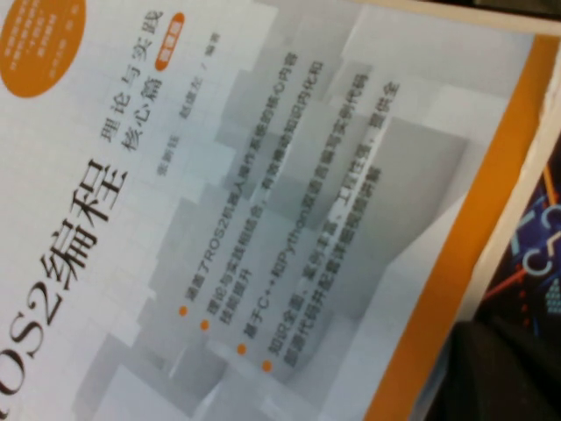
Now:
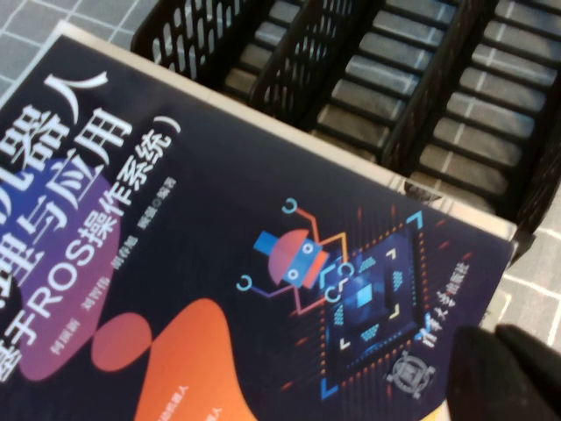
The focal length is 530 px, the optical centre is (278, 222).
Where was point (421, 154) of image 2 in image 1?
out of view
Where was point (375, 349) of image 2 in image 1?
out of view
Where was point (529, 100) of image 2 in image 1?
out of view
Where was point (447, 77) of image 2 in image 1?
out of view
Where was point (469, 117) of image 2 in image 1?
out of view
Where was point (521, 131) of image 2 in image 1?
out of view
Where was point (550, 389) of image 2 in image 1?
on the gripper
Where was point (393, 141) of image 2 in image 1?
out of view
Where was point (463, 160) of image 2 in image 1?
out of view
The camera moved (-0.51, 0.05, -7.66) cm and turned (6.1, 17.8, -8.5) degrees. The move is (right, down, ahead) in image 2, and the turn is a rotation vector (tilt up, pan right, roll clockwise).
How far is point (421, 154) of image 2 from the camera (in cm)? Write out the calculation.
Same point in image 1: out of view, so can't triangulate
Estimated depth ≈ 37.3 cm
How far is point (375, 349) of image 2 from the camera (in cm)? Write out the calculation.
Same point in image 1: out of view, so can't triangulate
Estimated depth ≈ 20.5 cm
